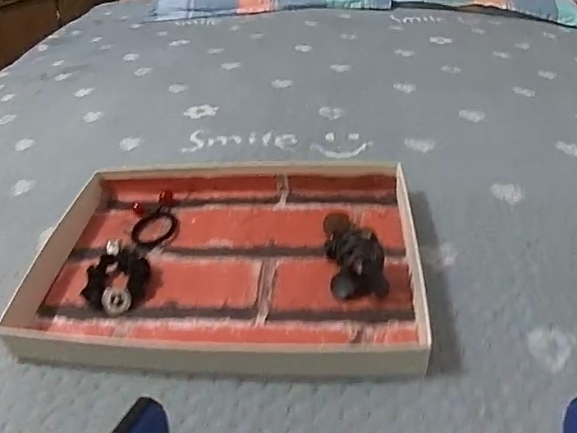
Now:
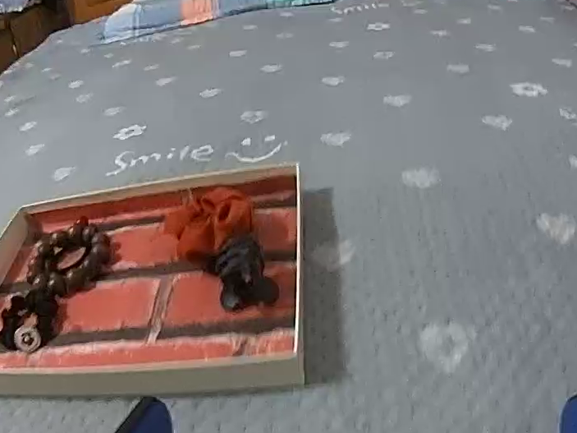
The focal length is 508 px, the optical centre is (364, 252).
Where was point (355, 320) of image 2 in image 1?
[466, 319]
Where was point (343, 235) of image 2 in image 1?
[443, 238]
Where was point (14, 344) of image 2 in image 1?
[101, 307]
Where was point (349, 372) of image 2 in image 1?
[465, 366]
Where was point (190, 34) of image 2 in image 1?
[247, 23]
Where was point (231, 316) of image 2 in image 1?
[344, 305]
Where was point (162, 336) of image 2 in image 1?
[270, 318]
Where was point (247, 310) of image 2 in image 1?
[359, 300]
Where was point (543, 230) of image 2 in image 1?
out of view
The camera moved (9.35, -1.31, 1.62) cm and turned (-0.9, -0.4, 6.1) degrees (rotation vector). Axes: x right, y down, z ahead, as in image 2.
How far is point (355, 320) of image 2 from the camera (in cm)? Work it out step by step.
Same point in image 1: (466, 319)
Lens distortion: small
Without the rotation = (466, 319) rotated by (0.9, 0.4, -6.1) degrees = (476, 300)
Parallax in x = 476 − 355 = 121 px
Pixels from centre = 476 − 364 = 112 px
Depth = (focal length × move right − pixels from centre × move ahead) / parallax = (508 × 9.35 − 112 × 1.62) / 121 = (4749.8 − 181.44) / 121 = 4568.36 / 121 = 37.8 cm
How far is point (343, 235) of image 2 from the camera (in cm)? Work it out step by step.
Same point in image 1: (443, 238)
Lens distortion: small
Without the rotation = (443, 238) rotated by (0.9, 0.4, -6.1) degrees = (444, 221)
Parallax in x = 444 − 343 = 101 px
Pixels from centre = 444 − 364 = 80 px
Depth = (focal length × move right − pixels from centre × move ahead) / parallax = (508 × 9.35 − 80 × 1.62) / 101 = (4749.8 − 129.6) / 101 = 4620.2 / 101 = 45.7 cm
